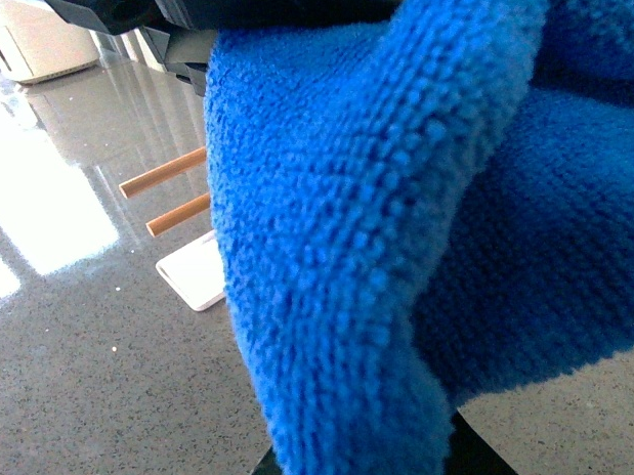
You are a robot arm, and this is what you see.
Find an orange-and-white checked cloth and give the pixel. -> not in the image
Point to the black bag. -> no black bag in view
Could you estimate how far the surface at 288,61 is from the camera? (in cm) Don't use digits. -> eight centimetres
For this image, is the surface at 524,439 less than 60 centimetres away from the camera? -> yes
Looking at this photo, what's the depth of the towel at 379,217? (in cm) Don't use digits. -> six centimetres
